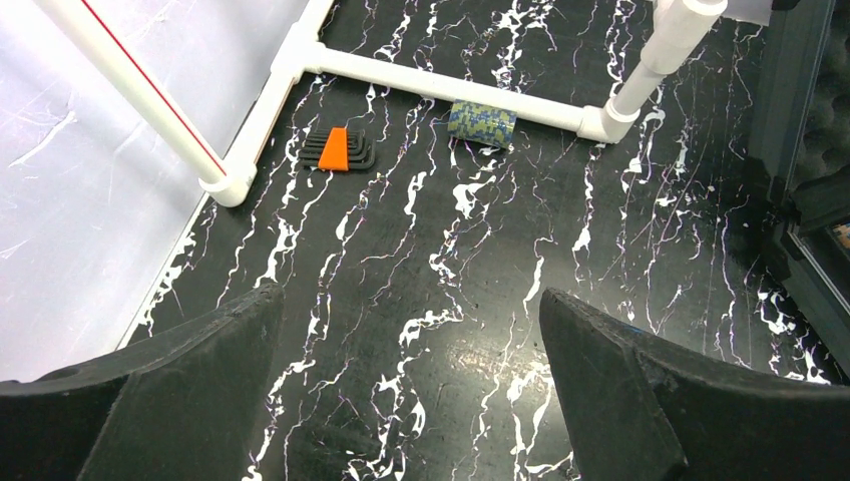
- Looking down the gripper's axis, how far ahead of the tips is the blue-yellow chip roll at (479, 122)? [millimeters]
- For the fingertips to be even with the blue-yellow chip roll at (479, 122), the arm must advance 298mm.
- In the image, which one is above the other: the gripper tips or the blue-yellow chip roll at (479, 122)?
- In the image, the blue-yellow chip roll at (479, 122) is above the gripper tips.
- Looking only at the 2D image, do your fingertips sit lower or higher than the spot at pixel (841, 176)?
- In the 2D image, the fingertips appear lower than the spot at pixel (841, 176).
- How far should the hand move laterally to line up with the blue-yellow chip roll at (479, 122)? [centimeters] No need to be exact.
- Measured left/right from the fingertips, the blue-yellow chip roll at (479, 122) sits 7cm right.
